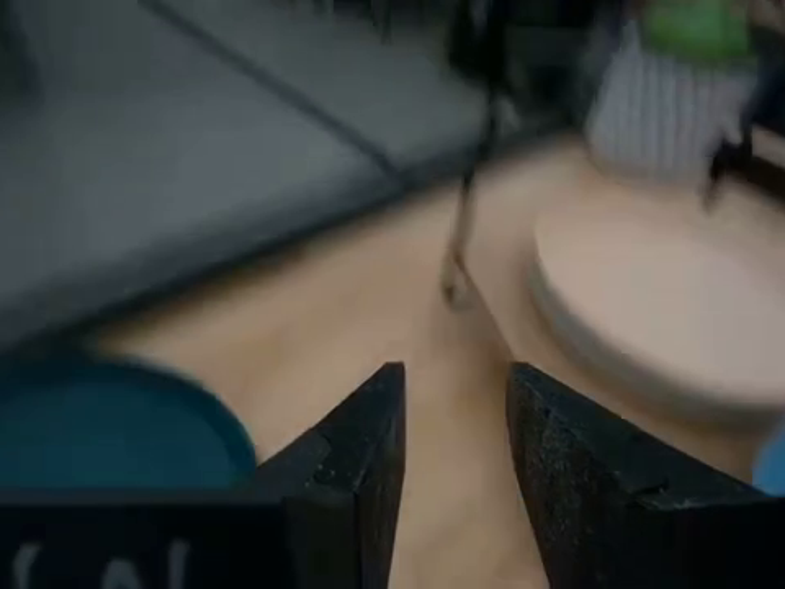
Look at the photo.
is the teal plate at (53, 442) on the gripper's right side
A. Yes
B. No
B.
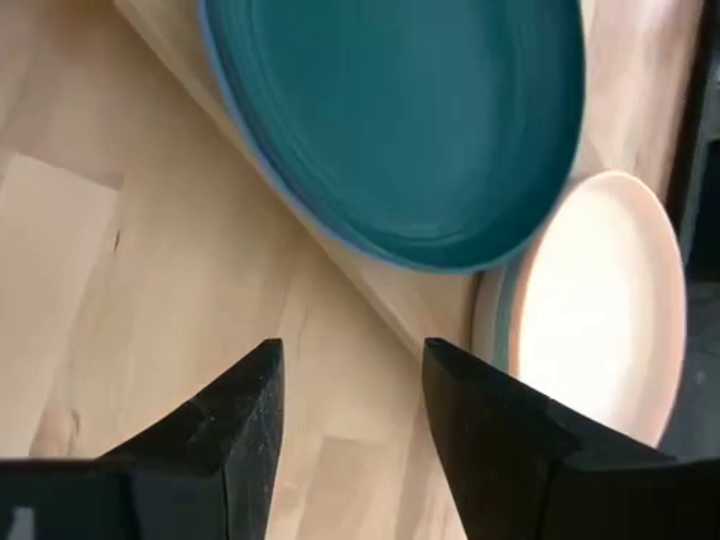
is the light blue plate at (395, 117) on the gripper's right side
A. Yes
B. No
A.
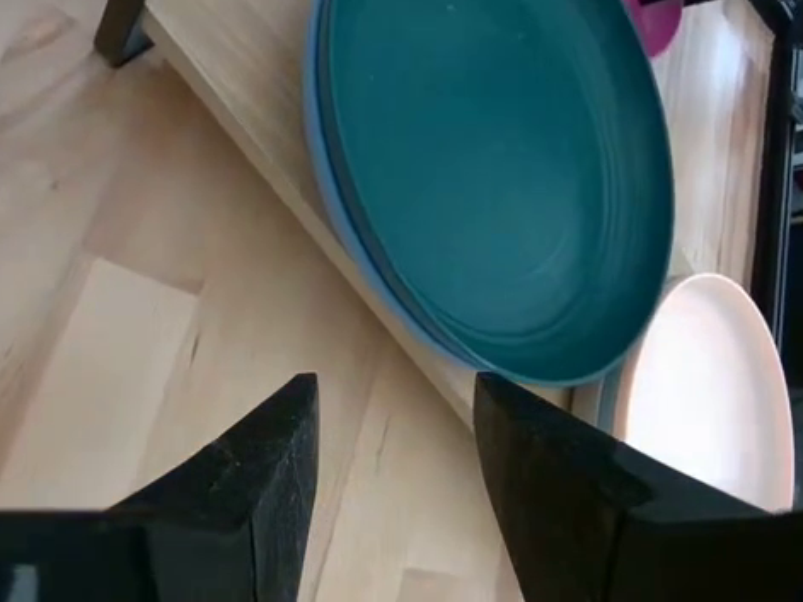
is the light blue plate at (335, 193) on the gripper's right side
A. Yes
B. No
B.
